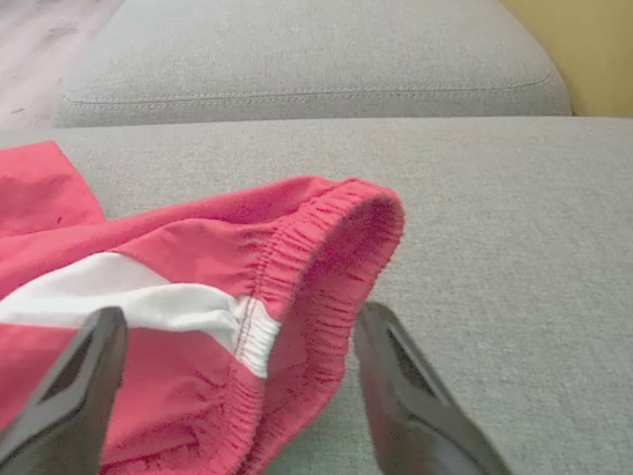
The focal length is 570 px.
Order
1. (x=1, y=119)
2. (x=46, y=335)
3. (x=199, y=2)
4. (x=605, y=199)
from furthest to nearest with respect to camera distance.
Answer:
(x=1, y=119), (x=199, y=2), (x=605, y=199), (x=46, y=335)

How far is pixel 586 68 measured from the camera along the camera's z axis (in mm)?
646

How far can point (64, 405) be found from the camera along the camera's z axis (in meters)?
0.078

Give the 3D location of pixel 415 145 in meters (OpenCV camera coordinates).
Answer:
(0.064, -0.061, 0.396)

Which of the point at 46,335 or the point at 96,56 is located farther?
the point at 96,56

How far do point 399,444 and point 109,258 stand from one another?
128mm

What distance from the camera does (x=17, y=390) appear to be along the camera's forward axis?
0.156 metres

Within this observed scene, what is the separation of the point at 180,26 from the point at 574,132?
1.474 feet

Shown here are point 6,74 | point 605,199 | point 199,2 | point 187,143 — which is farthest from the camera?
point 6,74

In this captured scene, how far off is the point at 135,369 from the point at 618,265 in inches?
9.12

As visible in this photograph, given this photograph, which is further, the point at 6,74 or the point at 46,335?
the point at 6,74

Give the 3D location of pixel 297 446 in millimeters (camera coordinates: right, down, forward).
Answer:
(-7, 74, 198)

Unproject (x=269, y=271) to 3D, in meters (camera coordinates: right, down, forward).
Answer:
(-0.015, 0.011, 0.178)

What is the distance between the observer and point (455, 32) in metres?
0.657

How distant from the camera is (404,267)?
277 millimetres

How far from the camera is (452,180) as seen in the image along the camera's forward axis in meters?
0.349

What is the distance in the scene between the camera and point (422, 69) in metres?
0.597

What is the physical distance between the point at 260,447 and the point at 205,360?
33 mm

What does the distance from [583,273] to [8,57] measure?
1.945 m

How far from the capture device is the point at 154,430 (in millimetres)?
169

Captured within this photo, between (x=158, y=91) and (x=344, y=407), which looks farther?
(x=158, y=91)

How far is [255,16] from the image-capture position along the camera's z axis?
0.677m

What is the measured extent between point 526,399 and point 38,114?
57.12 inches
